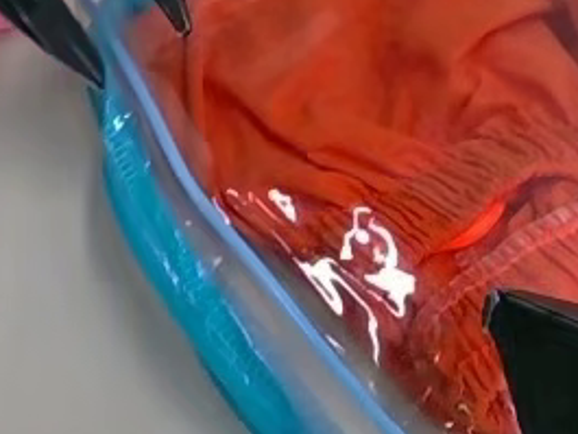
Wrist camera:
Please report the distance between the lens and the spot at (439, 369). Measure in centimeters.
about 21.4 centimeters
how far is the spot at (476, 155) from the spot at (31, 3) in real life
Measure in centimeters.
about 13.5 centimeters
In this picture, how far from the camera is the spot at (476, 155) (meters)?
about 0.236 meters
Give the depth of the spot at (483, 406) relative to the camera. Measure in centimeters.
about 21.0 centimeters
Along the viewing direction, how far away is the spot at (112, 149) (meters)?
about 0.259 meters
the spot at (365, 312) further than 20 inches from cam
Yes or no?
no
